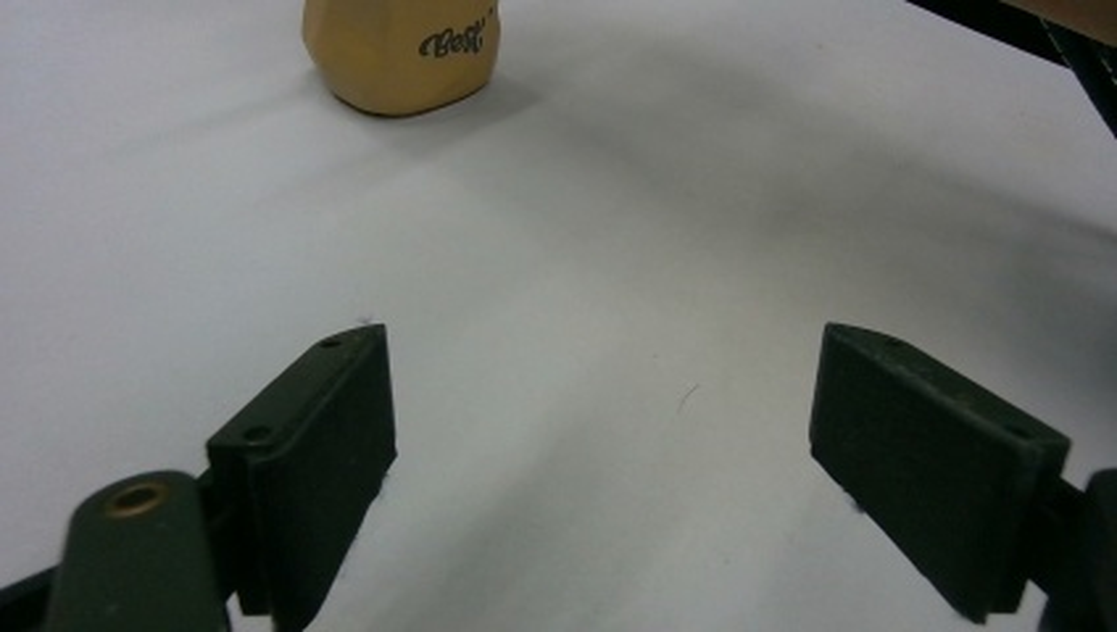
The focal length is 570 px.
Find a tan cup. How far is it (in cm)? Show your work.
Location: (401, 51)
Opposite edges: (314, 57), (493, 57)
Span in pixels = 493 - 314 = 179 px
Physical span ≈ 7.5 cm
Distance from the camera = focal length × physical span / span in pixels = 570 × 7.5 / 179 = 23.9 cm
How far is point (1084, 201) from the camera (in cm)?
30.4
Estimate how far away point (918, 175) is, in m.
0.294
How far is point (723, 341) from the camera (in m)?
0.200
